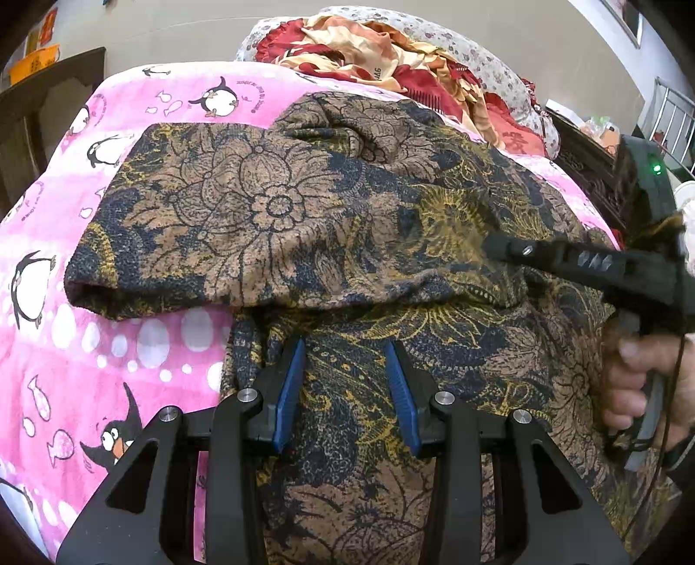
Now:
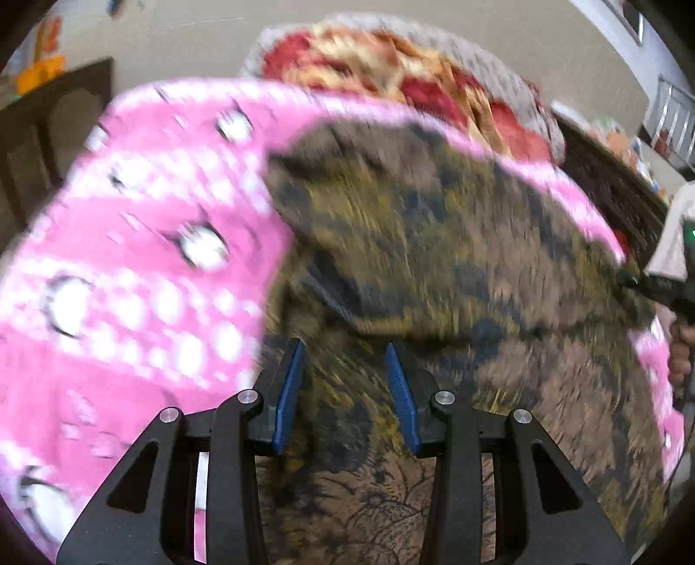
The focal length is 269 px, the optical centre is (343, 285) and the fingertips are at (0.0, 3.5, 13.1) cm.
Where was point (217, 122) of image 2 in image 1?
[203, 100]
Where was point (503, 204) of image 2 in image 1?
[503, 189]
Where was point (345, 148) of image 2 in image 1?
[335, 123]
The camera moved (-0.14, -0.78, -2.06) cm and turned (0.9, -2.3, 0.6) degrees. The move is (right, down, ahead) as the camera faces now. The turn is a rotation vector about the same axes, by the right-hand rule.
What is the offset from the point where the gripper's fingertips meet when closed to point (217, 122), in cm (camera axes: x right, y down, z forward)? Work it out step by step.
In image 1: (203, 100)
Lens distortion: too large to triangulate
Depth ≈ 20.9 cm
Right of the camera ≈ -12.5 cm
Down from the camera ≈ -16.2 cm
From the fingertips = (right, down, depth) - fingertips = (-12.5, -16.2, 20.9) - (0.0, 3.5, 13.1) = (-12.5, -19.7, 7.8) cm
Between the fingers? no
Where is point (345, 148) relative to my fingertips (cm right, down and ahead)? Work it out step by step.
In image 1: (335, 123)
Lens distortion: too large to triangulate
Depth ≈ 22.0 cm
Right of the camera ≈ 0.1 cm
Down from the camera ≈ -12.3 cm
From the fingertips = (right, down, depth) - fingertips = (0.1, -12.3, 22.0) - (0.0, 3.5, 13.1) = (0.1, -15.8, 8.9) cm
Between the fingers? no
